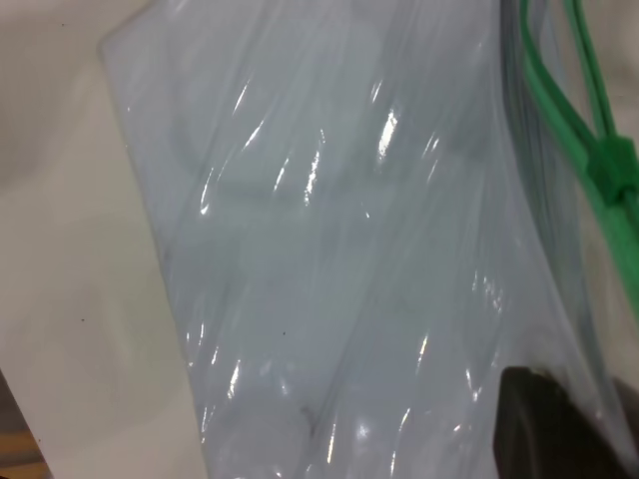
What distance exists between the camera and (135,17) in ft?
1.150

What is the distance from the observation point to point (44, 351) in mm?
332

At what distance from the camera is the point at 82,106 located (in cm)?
35.6

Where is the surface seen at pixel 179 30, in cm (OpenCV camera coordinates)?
(-7.4, -11.7, 33.4)

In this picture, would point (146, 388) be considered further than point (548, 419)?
Yes

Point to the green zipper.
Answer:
(559,109)

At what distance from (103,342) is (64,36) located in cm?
19.2

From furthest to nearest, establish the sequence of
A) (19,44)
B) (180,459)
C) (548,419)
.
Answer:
1. (19,44)
2. (180,459)
3. (548,419)

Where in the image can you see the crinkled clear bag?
(338,268)

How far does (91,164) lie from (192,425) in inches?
6.23

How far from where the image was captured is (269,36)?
300 millimetres

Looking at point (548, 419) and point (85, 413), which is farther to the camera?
point (85, 413)

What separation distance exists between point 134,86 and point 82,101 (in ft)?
0.126

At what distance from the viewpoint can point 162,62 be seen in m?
0.335

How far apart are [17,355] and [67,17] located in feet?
0.672

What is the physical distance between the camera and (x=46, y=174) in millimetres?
358

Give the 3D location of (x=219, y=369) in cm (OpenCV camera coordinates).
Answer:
(-4.3, 5.7, 27.5)

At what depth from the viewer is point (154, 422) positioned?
11.60 inches

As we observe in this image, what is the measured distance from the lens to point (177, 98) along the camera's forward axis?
1.070ft
